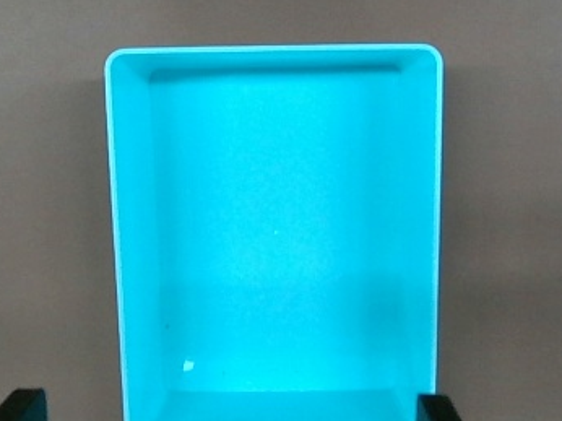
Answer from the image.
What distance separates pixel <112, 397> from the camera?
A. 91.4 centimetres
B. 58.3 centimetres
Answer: B
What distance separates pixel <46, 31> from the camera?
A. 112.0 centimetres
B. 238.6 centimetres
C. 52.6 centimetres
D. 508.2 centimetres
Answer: C
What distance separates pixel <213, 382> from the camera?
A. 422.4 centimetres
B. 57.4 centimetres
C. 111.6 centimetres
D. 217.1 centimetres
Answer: B
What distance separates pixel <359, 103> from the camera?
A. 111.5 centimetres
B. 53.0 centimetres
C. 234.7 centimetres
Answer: B
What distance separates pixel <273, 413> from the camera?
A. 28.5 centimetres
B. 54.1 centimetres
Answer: B
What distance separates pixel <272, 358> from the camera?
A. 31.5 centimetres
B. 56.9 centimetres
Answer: B
